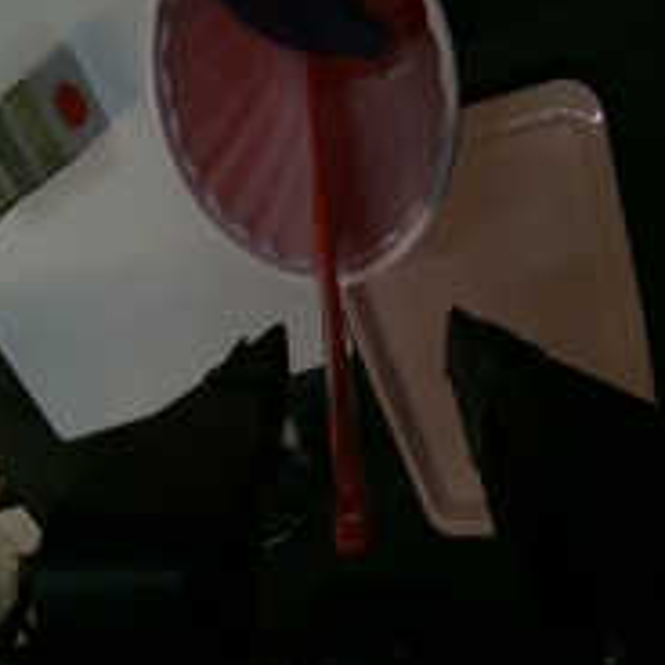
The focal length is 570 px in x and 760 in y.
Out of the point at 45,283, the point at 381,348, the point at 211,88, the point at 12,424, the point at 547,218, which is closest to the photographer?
the point at 211,88

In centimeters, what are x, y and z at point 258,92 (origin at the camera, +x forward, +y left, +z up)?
(19.3, 2.6, 6.2)

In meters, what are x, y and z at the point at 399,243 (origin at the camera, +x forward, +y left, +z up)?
(0.168, -0.020, 0.020)

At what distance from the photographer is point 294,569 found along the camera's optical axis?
0.462 metres

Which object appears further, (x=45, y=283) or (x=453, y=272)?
(x=45, y=283)

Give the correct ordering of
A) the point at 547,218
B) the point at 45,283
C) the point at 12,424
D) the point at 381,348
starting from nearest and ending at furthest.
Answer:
the point at 547,218, the point at 381,348, the point at 45,283, the point at 12,424

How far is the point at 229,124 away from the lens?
0.186m

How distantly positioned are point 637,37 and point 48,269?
36.2 centimetres

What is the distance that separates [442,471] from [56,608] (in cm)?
29.4

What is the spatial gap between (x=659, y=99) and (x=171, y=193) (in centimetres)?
25.3

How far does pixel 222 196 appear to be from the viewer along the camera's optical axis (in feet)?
0.602

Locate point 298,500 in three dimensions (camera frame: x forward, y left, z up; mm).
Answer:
(392, 23, -85)

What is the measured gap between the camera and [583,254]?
0.270 m

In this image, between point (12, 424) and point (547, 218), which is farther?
point (12, 424)

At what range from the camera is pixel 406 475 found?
1.231 feet

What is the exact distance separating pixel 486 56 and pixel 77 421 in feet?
1.231

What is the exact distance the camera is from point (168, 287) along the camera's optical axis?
36.6 cm

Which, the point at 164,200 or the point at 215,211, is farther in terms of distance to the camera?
the point at 164,200

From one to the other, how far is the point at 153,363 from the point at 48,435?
0.468 ft

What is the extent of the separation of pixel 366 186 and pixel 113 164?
20.2cm

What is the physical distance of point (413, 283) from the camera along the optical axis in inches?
11.84

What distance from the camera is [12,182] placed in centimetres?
30.1

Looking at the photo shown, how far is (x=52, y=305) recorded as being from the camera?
1.316ft
